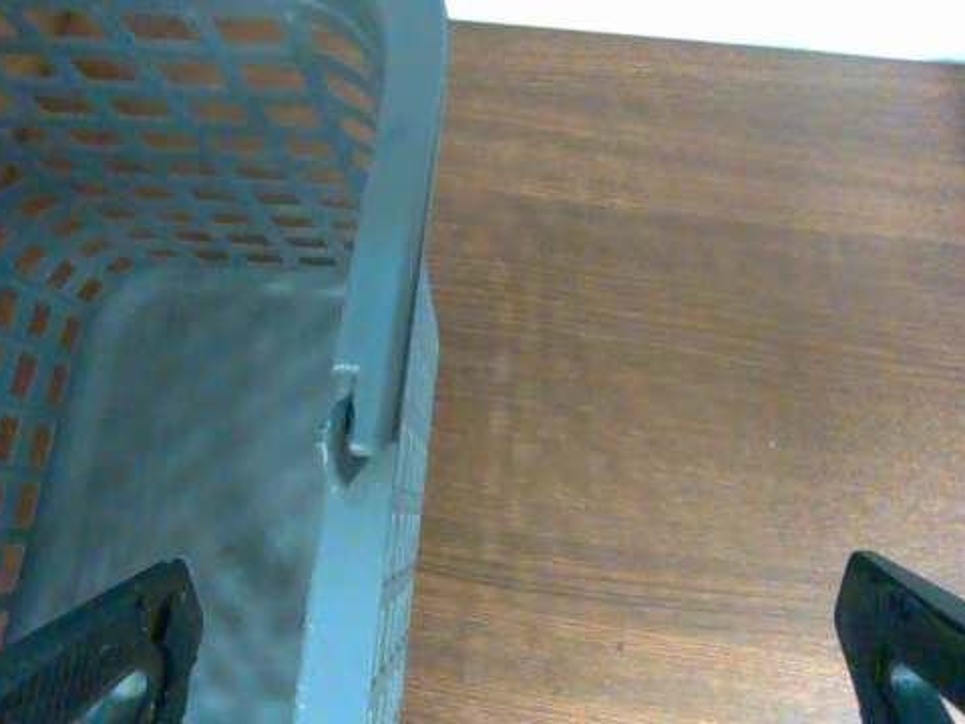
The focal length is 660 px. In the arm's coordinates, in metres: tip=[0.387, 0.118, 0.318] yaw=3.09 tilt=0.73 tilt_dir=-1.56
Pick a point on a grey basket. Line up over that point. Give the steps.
Grey basket: pixel (155, 159)
Going straight down, the gripper lands at: (548, 559)
Error right in the image ≈ -0.188 m
Error up in the image ≈ 0.187 m
Image right, in the arm's axes = (cos(yaw), sin(yaw)) = (cos(3.09), sin(3.09)) = (-0.999, 0.052)
Image up, in the arm's axes = (-sin(yaw), cos(yaw)) = (-0.052, -0.999)
Move = error right * image right + error up * image up = -0.188 * (-0.999, 0.052) + 0.187 * (-0.052, -0.999) = (0.178, -0.197) m
Goal = tip + move = (0.387, 0.118) + (0.178, -0.197) = (0.565, -0.079) m
Distance to move = sqrt(0.178^2 + (-0.197)^2) = 0.266 m
Lined up already (within 0.02 m)? 0.266 >= 0.02, so no
